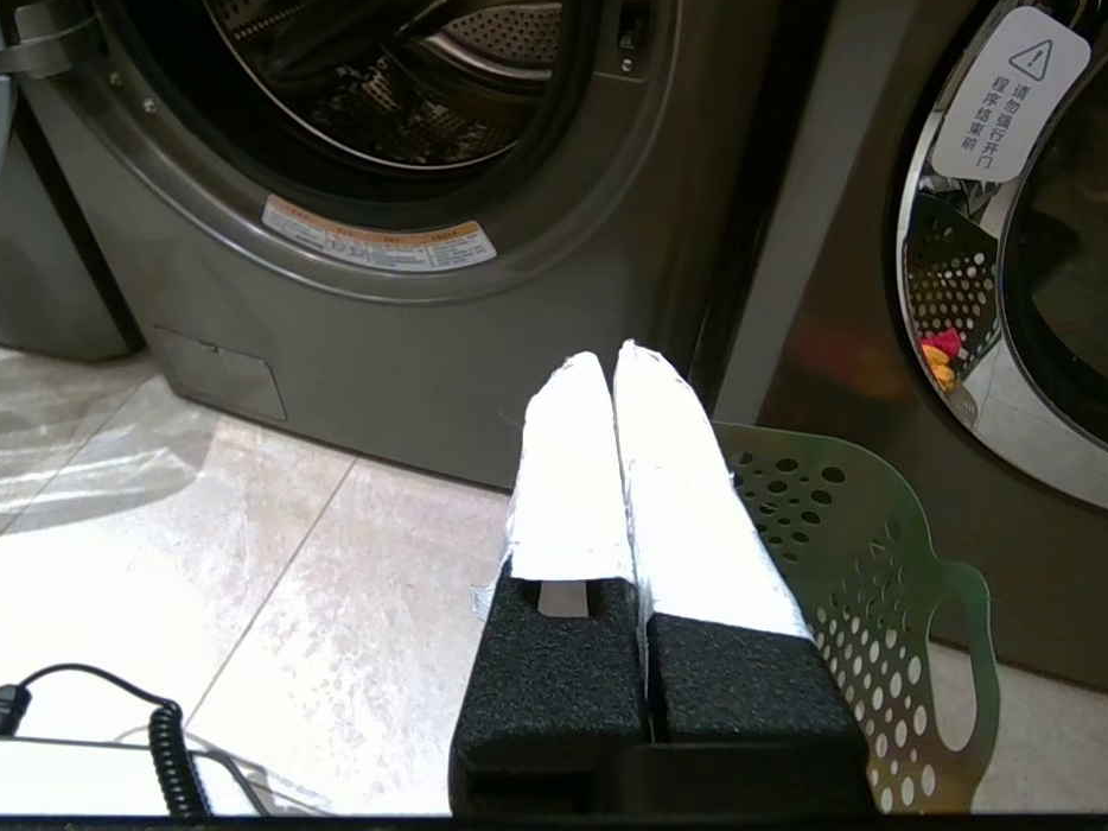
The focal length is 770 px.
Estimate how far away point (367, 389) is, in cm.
88.4
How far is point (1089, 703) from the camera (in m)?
0.797
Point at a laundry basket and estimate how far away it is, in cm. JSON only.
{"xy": [835, 512], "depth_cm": 68.0}
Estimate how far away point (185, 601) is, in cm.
86.8
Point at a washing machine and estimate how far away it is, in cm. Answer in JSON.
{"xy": [1025, 310], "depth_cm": 52.9}
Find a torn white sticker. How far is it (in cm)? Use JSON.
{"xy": [1036, 55], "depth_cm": 42.0}
